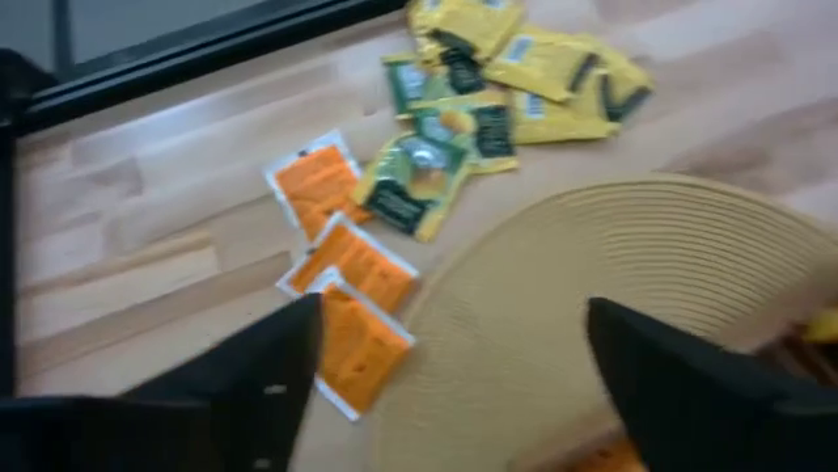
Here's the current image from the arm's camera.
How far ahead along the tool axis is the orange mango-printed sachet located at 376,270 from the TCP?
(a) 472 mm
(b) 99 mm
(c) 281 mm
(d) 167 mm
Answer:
d
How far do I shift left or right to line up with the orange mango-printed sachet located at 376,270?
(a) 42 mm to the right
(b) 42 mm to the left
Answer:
b
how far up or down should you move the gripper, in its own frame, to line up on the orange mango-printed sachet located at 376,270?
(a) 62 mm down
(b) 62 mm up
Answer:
a
